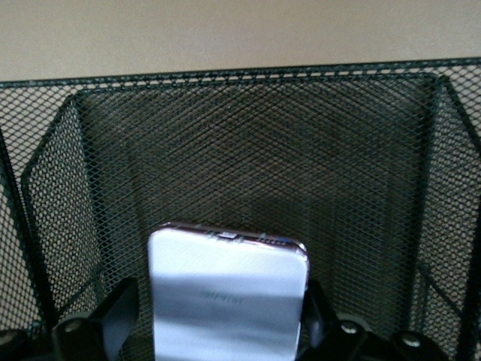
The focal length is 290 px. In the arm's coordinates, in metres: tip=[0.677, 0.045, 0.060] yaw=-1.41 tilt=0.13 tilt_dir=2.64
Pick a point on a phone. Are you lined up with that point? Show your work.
Phone: at (225, 297)
Spot straight below the gripper: (223, 287)
Gap right in the image ≈ 0.006 m
Gap up in the image ≈ 0.014 m (measured in the arm's xy plane; from this camera angle, the point appears below the landing spot)
Image right, in the arm's axes = (cos(yaw), sin(yaw)) = (cos(-1.41), sin(-1.41)) = (0.160, -0.987)
Image up, in the arm's axes = (-sin(yaw), cos(yaw)) = (0.987, 0.160)
Move = gap right * image right + gap up * image up = 0.006 * (0.160, -0.987) + 0.014 * (0.987, 0.160) = (0.015, -0.004) m
Goal = tip + move = (0.677, 0.045) + (0.015, -0.004) = (0.692, 0.041) m
Distance to move = sqrt(0.015^2 + (-0.004)^2) = 0.016 m
Lined up (within 0.02 m)? 0.016 < 0.02, so yes
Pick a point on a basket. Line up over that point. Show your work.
Basket: at (248, 135)
Spot straight below the gripper: (223, 287)
Gap right in the image ≈ 0.013 m
Gap up in the image ≈ 0.081 m
Image right, in the arm's axes = (cos(yaw), sin(yaw)) = (cos(-1.41), sin(-1.41)) = (0.160, -0.987)
Image up, in the arm's axes = (-sin(yaw), cos(yaw)) = (0.987, 0.160)
Move = gap right * image right + gap up * image up = 0.013 * (0.160, -0.987) + 0.081 * (0.987, 0.160) = (0.082, 0.000) m
Goal = tip + move = (0.677, 0.045) + (0.082, 0.000) = (0.759, 0.045) m
Distance to move = sqrt(0.082^2 + 0.000^2) = 0.082 m
Lined up before the move (within 0.02 m)? 0.082 >= 0.02, so no
